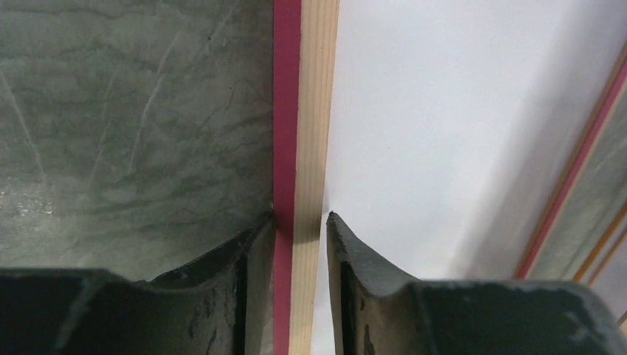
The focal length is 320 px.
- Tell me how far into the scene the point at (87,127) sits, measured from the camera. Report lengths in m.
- 0.097 metres
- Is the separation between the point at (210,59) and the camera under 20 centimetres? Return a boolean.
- true
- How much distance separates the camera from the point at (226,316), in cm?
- 6.3 centimetres
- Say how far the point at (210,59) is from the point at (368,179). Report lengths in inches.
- 4.1 inches
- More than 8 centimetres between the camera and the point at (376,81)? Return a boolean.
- true
